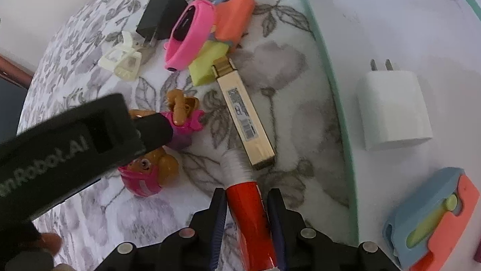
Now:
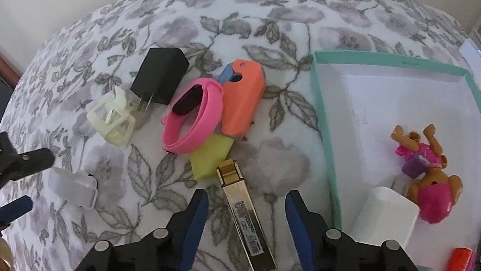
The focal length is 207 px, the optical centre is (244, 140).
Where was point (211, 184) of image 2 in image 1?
[210, 89]
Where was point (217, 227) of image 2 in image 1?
[216, 128]
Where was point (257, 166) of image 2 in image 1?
[253, 67]
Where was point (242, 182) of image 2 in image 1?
[236, 73]
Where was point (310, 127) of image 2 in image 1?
[302, 29]
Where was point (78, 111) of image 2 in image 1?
[91, 70]
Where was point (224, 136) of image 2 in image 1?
[218, 42]
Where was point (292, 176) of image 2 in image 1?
[288, 71]
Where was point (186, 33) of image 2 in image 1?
out of view
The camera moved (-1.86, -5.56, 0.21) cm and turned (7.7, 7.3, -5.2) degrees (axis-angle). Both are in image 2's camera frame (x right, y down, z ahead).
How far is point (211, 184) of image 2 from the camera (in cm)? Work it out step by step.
Match in image 1: (210, 89)
Lens distortion: small
Without the rotation = (210, 89) rotated by (-7.7, -7.3, 5.2) degrees = (187, 113)
Disparity in y = 113 - 184 = -71 px
Pixels from centre = 113 - 140 = -27 px
Depth = (focal length * move down - pixels from centre * move ahead) / disparity = (207 * (-5.56) - (-27) * 0.21) / (-71) = (-1150.92 - (-5.67)) / (-71) = -1145.25 / (-71) = 16.1 cm
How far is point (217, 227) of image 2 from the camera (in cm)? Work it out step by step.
Match in image 1: (216, 128)
Lens distortion: too large to triangulate
Depth ≈ 14.2 cm
